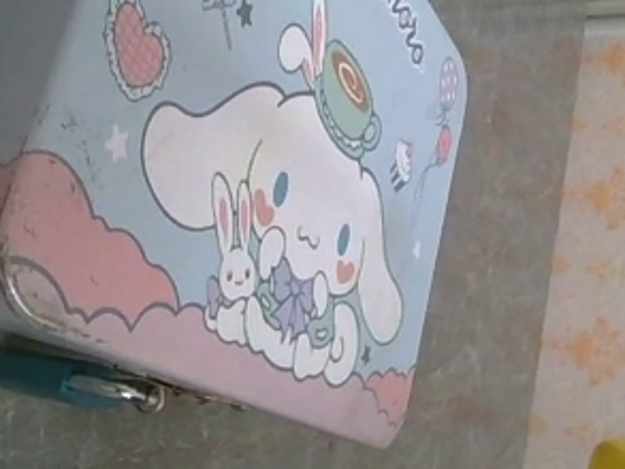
(1) What's the depth of the padlock at column 71, row 378 in this frame, in m? Reply in plain English.
Solution: The photo places the padlock at column 71, row 378 at a depth of 0.201 m.
(2) Compared with the surface at column 43, row 160, is the surface at column 205, row 75 closer to the camera? Yes or no?
Solution: No.
(3) If you stretched a string from the tin at column 169, row 39 straight to the padlock at column 71, row 378, how long would it be, in m? Reply in plain English.
Solution: The Euclidean distance from the tin at column 169, row 39 to the padlock at column 71, row 378 measures 0.094 m.
(4) quick check: the surface at column 30, row 318 or the tin at column 169, row 39 closer to cam? Reply in plain English.
Solution: In the depth comparison of the surface at column 30, row 318 and the tin at column 169, row 39, the closer one is the surface at column 30, row 318.
(5) Guess how far the surface at column 116, row 327 is from the lens. Report lengths in m. Reply in plain English.
Solution: The camera sees the surface at column 116, row 327 at a depth of 0.142 m.
(6) Need depth of the surface at column 214, row 384 from the camera. Report lengths in m. Reply in plain English.
Solution: The photo places the surface at column 214, row 384 at a depth of 0.171 m.
